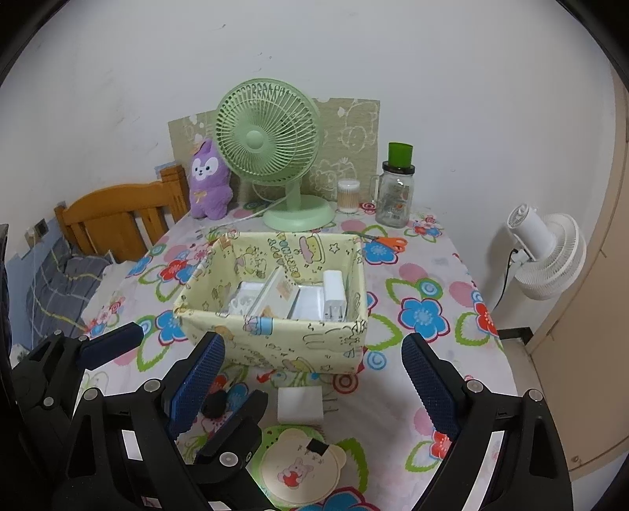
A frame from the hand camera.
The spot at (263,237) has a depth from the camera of 32.5 centimetres.
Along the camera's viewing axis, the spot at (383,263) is 41.9 centimetres out.
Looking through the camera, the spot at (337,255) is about 32.8 centimetres away.
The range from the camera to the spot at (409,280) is 38.2 centimetres.
